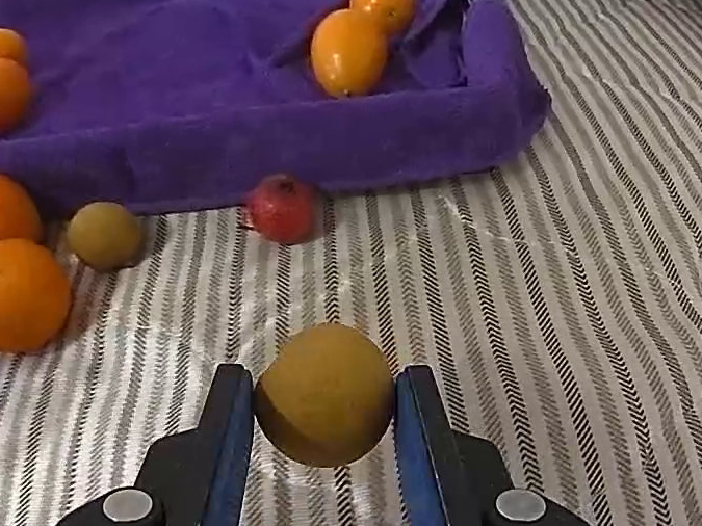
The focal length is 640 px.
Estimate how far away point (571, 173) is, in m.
0.23
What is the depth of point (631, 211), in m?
0.21
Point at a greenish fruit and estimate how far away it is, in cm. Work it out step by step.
Location: (104, 232)
Edges: (90, 265), (121, 204)
Size in the image = sqrt((121 - 90)^2 + (265 - 204)^2) = 68 px
Physical size ≈ 2.4 cm
Distance = focal length * physical size / size in the image = 640 * 2.4 / 68 = 22.6 cm
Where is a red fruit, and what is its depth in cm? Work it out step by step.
Location: (282, 206)
Edges: (248, 196), (320, 226)
Size in the image = sqrt((320 - 248)^2 + (226 - 196)^2) = 78 px
Physical size ≈ 2.6 cm
Distance = focal length * physical size / size in the image = 640 * 2.6 / 78 = 21.3 cm
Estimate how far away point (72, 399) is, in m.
0.19
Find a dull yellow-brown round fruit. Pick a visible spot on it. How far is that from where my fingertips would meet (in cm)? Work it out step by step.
Where the fingertips would meet: pixel (328, 395), depth ≈ 12.9 cm
Dull yellow-brown round fruit: pixel (325, 395), depth ≈ 10.7 cm
Forward = object depth - fingertip depth = 10.7 - 12.9 = -2.2 cm
Right of the fingertips ≈ -0.1 cm
Down from the fingertips ≈ -0.6 cm
Total distance = sqrt(forward^2 + right^2 + down^2) = sqrt((-2.2)^2 + (-0.1)^2 + (-0.6)^2) = 2.3 cm
